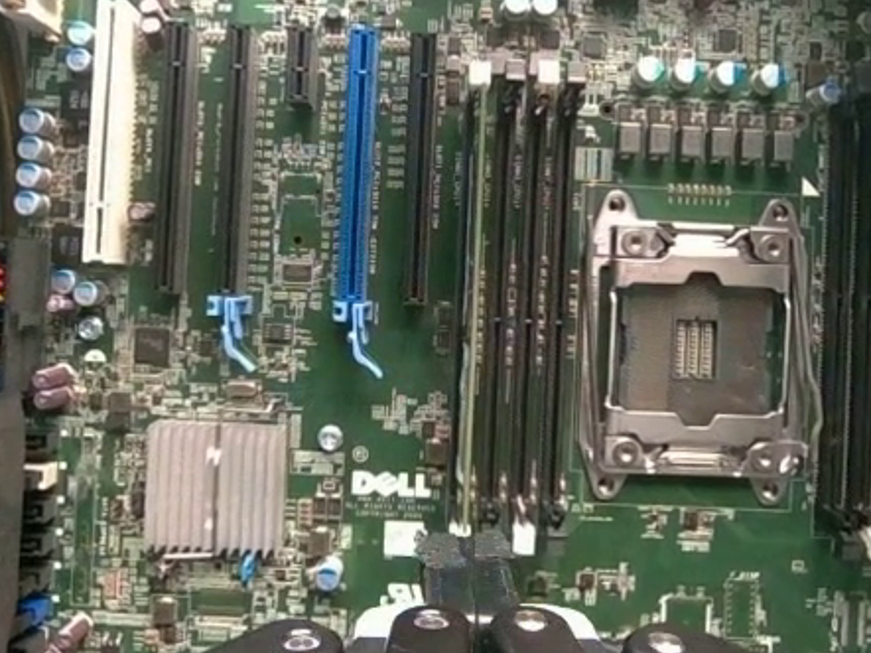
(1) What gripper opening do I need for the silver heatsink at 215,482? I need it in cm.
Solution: roughly 4.5 cm
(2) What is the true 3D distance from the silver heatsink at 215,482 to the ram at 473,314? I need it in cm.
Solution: roughly 10.2 cm
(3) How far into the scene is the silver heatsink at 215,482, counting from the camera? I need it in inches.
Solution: roughly 10.1 in
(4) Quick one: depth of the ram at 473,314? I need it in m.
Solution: roughly 0.258 m
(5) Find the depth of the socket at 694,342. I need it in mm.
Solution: roughly 263 mm
